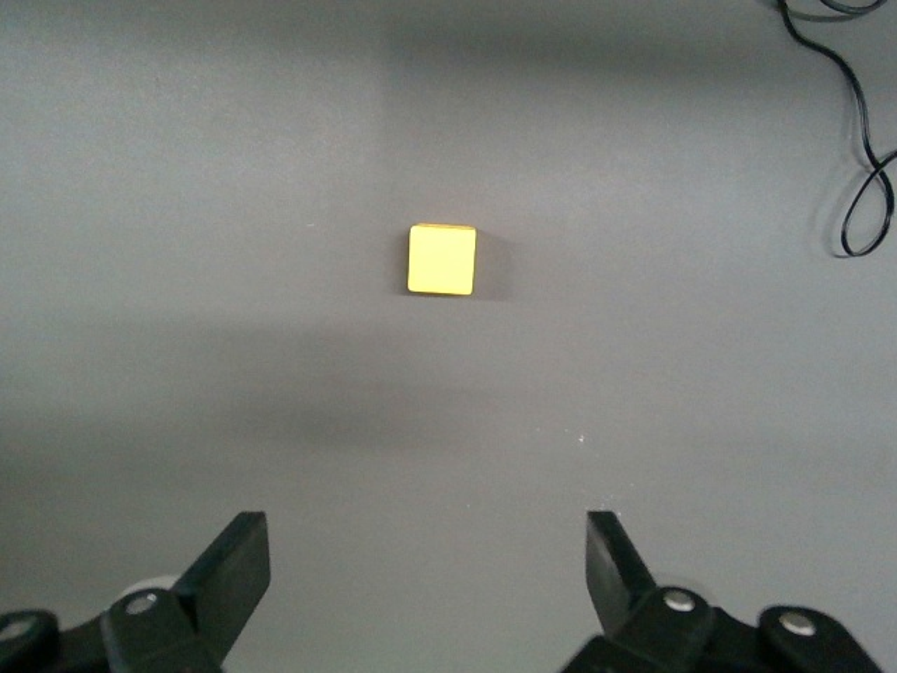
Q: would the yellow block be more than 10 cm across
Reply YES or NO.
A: NO
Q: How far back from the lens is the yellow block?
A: About 42.3 cm
